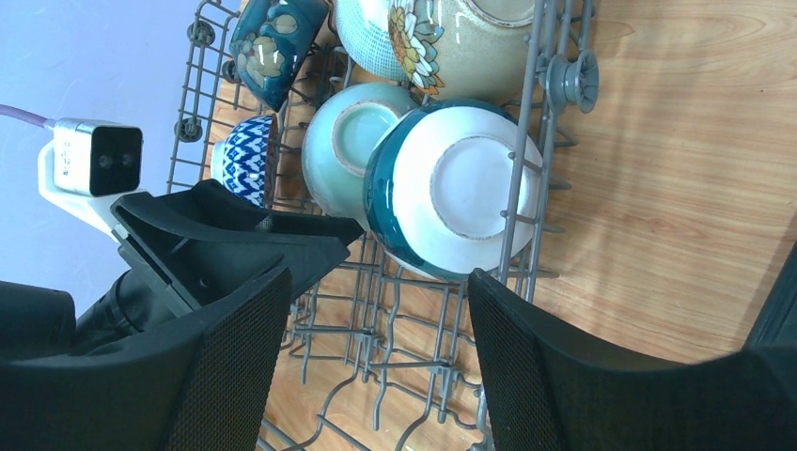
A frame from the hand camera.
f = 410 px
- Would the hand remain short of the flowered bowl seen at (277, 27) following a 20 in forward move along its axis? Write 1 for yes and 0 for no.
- 0
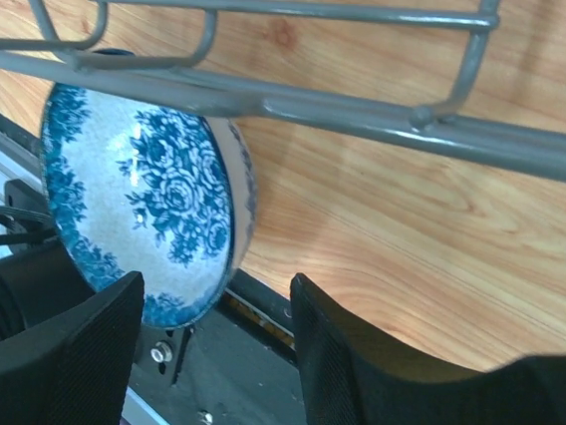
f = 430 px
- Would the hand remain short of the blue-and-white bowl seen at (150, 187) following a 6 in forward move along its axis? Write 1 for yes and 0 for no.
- 0
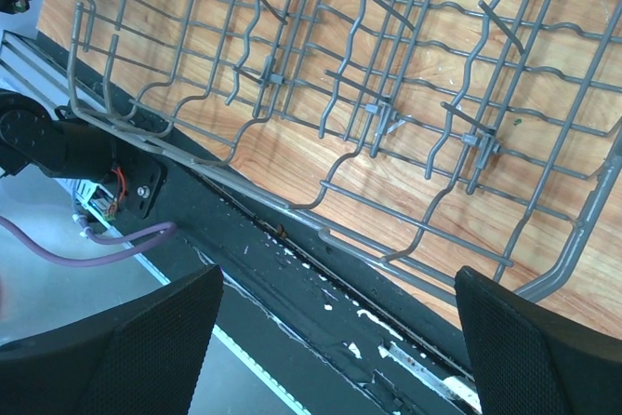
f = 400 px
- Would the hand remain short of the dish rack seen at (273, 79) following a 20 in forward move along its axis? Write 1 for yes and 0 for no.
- 0
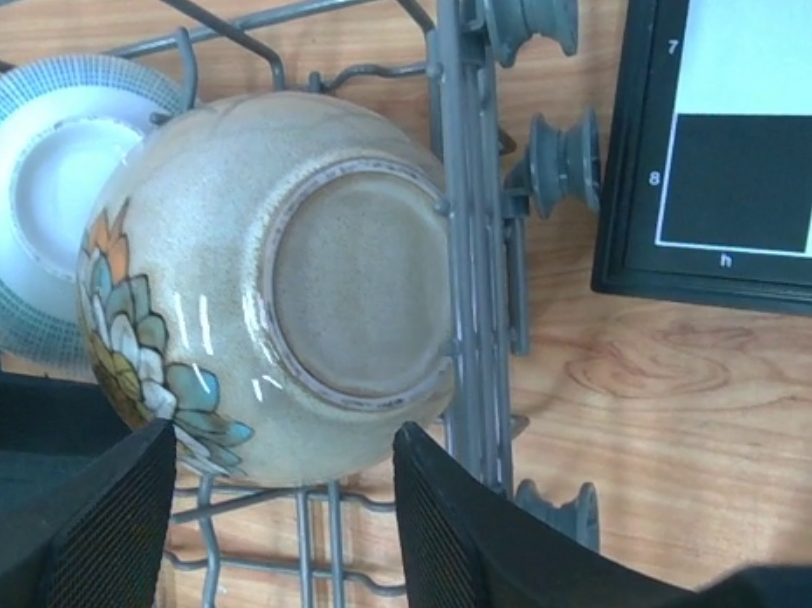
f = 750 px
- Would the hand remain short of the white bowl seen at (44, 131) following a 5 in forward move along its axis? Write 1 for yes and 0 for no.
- 0
